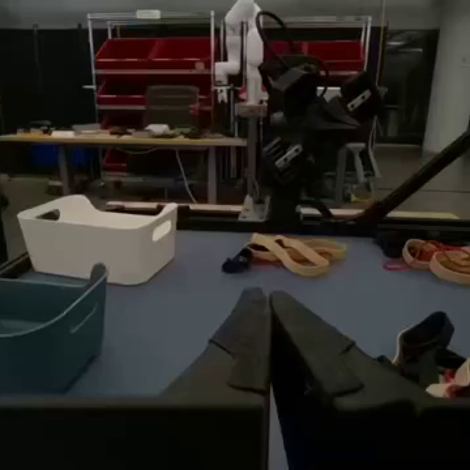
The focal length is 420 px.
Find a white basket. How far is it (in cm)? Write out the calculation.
Pixel: (81, 235)
Edge pixels: (22, 231), (174, 246)
Apparent size = √((174 - 22)² + (246 - 231)²) = 153 px
Real size ≈ 20.4 cm
Distance from the camera = focal length · real size / apparent size = 420 · 20.4 / 153 = 56.0 cm
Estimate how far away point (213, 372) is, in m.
0.064
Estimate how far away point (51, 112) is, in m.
3.448
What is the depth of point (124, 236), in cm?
52.4
